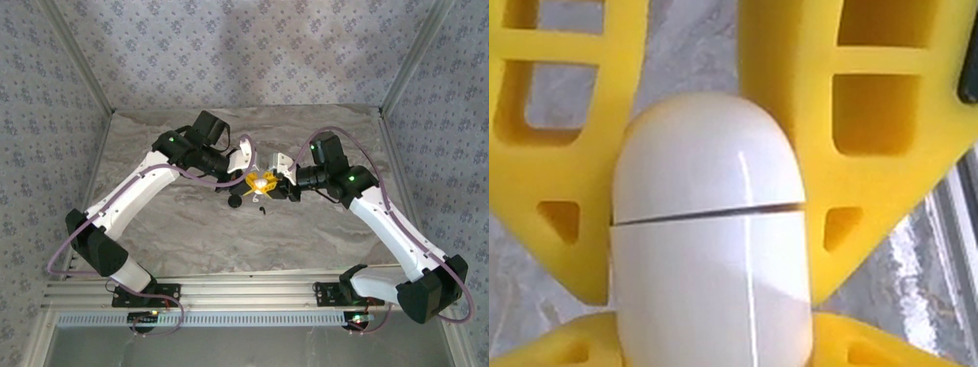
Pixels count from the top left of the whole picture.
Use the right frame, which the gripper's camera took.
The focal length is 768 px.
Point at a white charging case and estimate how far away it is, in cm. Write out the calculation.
Position in the image: (710, 274)
Edge pixels: (610, 303), (809, 289)
Size in the image = sqrt((809 - 610)^2 + (303 - 289)^2) = 199 px
Real size ≈ 2.1 cm
Depth = focal length * real size / size in the image = 768 * 2.1 / 199 = 8.1 cm
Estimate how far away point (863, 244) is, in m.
0.09
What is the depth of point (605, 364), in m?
0.08
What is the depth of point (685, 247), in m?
0.08
